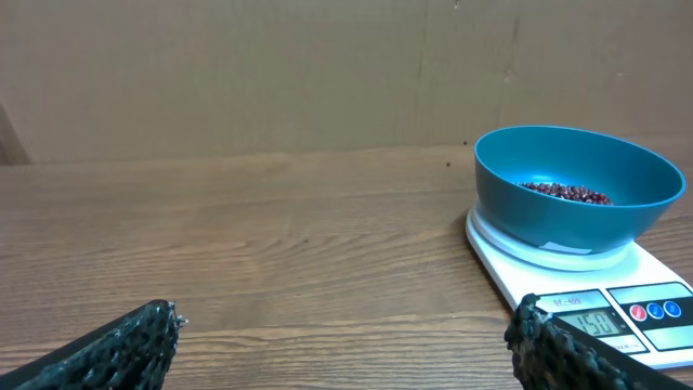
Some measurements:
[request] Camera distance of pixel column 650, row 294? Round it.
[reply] 11 inches
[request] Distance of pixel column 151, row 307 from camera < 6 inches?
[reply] yes
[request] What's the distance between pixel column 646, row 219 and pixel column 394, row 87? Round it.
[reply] 16 inches
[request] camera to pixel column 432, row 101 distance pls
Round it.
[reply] 23 inches
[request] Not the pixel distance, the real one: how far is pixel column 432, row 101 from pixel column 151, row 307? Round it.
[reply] 22 inches
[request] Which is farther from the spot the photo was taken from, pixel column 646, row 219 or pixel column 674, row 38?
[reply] pixel column 674, row 38
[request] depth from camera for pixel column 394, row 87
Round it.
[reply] 23 inches
